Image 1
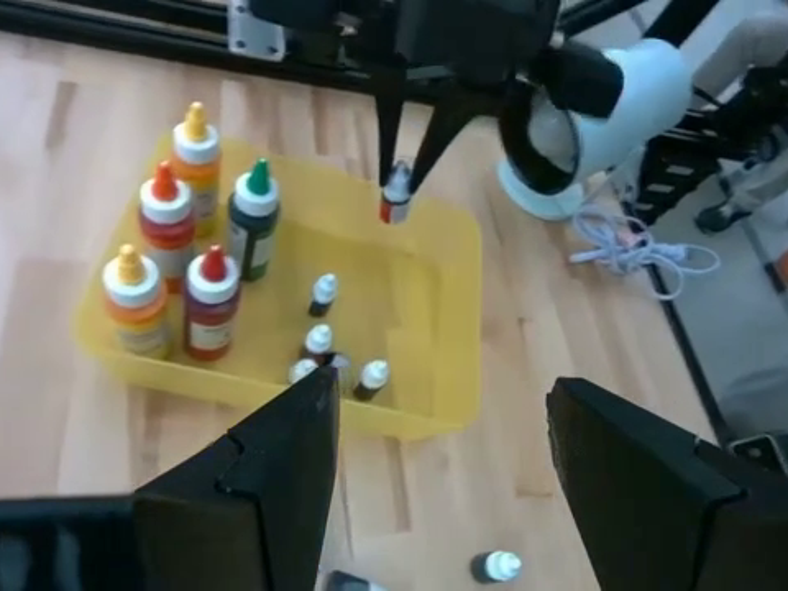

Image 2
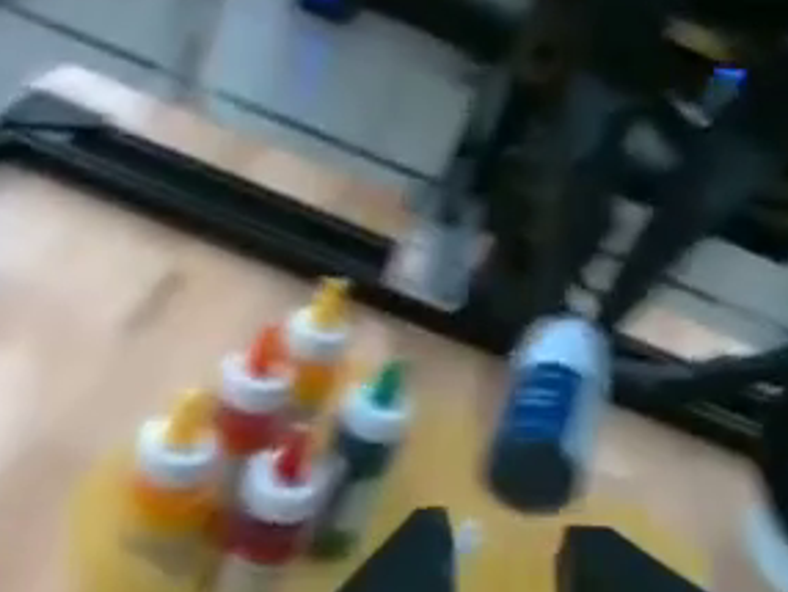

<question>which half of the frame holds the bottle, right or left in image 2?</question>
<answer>Right.</answer>
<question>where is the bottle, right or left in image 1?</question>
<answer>Left.</answer>
